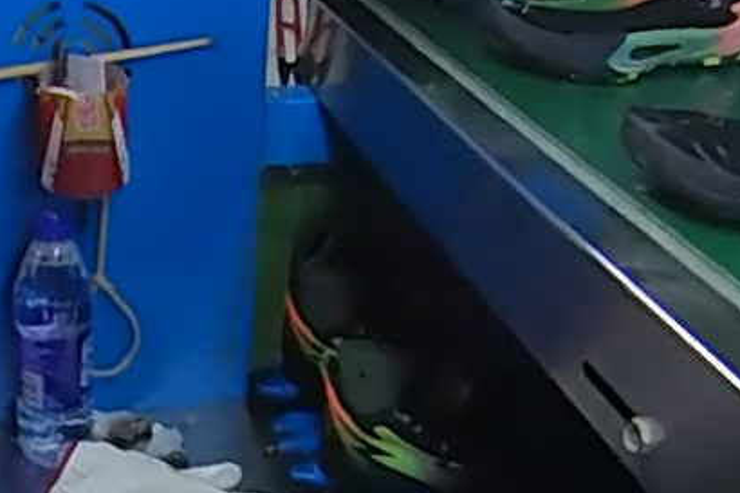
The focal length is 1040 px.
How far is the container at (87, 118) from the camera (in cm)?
78.7
